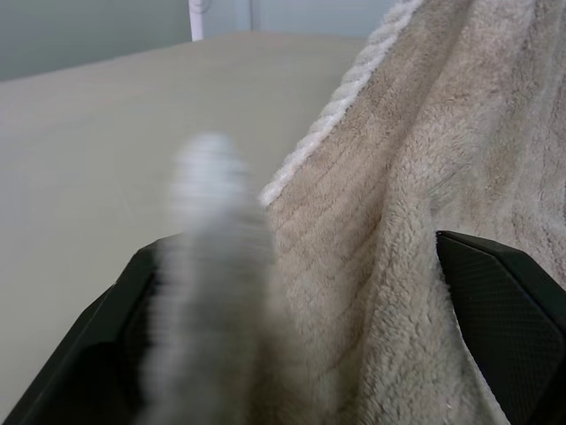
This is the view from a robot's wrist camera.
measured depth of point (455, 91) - 10.7 centimetres
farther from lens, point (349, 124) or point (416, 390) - point (349, 124)
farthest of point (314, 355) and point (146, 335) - point (314, 355)
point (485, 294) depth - 7.5 centimetres
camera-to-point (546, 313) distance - 6.0 centimetres
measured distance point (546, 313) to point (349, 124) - 8.3 centimetres
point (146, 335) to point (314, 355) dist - 4.6 centimetres
